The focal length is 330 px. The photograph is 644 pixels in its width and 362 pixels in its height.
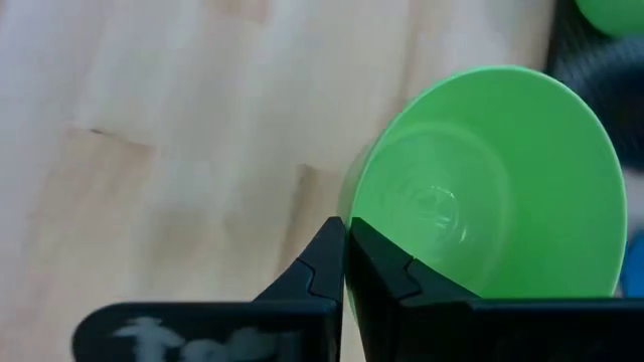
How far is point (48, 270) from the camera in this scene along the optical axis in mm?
172

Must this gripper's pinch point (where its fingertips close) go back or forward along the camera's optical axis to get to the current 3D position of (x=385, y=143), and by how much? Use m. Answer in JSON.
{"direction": "forward", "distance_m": 0.033}

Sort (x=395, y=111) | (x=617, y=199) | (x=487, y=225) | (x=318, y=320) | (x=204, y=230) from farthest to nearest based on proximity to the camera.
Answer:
1. (x=395, y=111)
2. (x=204, y=230)
3. (x=487, y=225)
4. (x=617, y=199)
5. (x=318, y=320)

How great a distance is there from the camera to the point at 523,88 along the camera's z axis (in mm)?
121

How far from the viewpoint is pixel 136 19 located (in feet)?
0.620

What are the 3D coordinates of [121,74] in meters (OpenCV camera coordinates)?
(-0.114, -0.060, 0.185)

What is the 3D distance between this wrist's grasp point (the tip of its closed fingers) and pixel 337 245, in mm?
28

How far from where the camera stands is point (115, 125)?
0.602 feet

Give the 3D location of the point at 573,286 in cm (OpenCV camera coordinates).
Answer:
(10.9, 4.6, 13.9)

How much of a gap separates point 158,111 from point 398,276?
0.576 ft

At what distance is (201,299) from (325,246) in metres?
0.141

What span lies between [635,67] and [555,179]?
0.246 meters

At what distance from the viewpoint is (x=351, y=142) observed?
0.720ft

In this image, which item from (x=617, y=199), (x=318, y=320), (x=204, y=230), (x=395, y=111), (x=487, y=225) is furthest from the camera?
(x=395, y=111)

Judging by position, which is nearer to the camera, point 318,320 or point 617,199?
point 318,320

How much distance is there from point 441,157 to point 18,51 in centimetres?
22.6

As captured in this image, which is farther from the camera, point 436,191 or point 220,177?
point 220,177

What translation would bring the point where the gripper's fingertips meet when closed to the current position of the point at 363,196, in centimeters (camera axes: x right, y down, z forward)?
(0.8, -1.1, 3.3)

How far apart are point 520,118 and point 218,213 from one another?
0.163 meters

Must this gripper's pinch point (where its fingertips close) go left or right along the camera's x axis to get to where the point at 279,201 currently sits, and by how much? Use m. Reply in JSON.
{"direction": "left", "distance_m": 0.037}

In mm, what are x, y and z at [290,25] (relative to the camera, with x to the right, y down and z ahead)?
(-20, -100, 213)

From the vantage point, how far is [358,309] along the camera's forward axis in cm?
8.9

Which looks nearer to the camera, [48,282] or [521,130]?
[521,130]

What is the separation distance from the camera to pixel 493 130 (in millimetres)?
143

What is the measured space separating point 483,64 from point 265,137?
17.8 centimetres

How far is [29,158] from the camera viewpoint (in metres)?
0.172

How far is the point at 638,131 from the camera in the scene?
0.284 m
